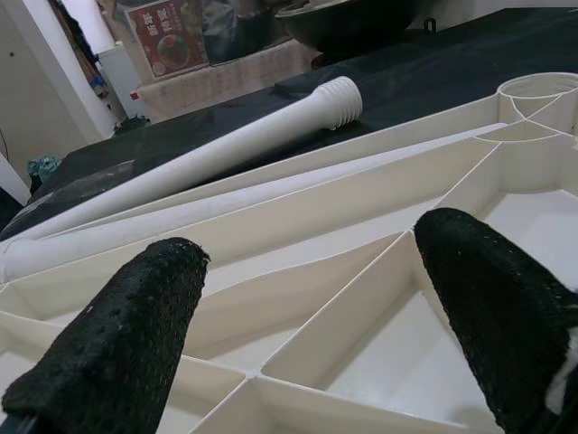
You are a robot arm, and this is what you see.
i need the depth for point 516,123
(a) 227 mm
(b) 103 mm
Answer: (a) 227 mm
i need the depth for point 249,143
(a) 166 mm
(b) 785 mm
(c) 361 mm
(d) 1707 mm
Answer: (c) 361 mm
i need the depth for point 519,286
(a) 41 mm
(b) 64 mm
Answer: (b) 64 mm
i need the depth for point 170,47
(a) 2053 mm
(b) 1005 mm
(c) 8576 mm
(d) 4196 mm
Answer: (b) 1005 mm
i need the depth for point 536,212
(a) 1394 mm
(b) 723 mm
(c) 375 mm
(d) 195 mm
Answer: (d) 195 mm
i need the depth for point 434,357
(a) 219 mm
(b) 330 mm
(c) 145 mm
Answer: (c) 145 mm
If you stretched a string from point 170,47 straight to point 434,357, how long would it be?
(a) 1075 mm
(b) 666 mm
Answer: (a) 1075 mm
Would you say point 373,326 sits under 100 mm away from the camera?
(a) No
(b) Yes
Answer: (a) No
